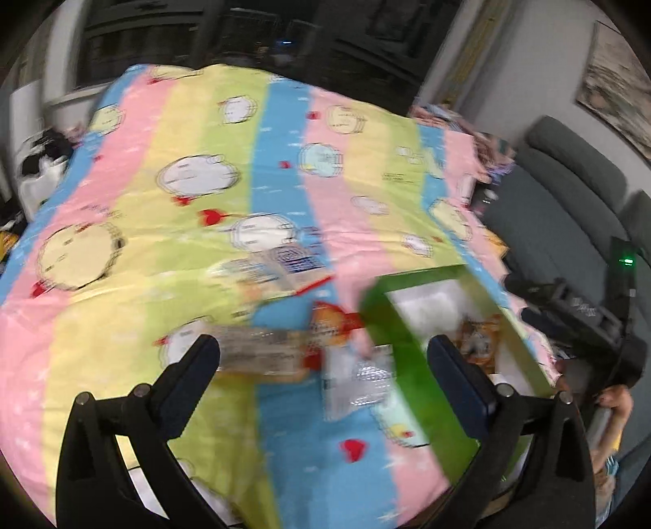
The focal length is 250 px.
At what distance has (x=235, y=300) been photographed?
0.892ft

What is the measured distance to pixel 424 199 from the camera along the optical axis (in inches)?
26.50

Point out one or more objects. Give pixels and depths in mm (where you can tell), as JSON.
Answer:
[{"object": "clear-wrapped snack bar", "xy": [261, 354]}, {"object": "silver-and-white pouch", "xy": [358, 383], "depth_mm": 204}, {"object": "blue-printed packet", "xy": [293, 265], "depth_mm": 318}]

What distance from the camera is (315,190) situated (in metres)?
0.513

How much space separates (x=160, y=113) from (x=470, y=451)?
757 millimetres

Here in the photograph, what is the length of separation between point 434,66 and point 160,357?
173.2 cm

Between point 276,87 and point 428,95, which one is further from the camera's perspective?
point 428,95

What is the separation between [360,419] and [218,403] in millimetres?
137

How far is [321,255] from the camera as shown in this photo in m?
0.373

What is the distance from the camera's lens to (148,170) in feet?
1.236

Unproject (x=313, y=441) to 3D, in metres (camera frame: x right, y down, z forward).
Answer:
(-0.011, 0.159, 0.185)

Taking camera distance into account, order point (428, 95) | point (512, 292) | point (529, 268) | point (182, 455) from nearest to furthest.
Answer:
point (182, 455), point (512, 292), point (529, 268), point (428, 95)

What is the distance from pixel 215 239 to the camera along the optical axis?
32.5 centimetres

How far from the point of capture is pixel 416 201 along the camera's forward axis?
668 mm

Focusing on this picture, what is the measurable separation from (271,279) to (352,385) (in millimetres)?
145

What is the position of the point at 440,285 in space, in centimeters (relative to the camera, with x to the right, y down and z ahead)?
(18.4, 3.2, 37.3)

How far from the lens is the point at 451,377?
0.270 feet

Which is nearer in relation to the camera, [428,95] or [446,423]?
[446,423]
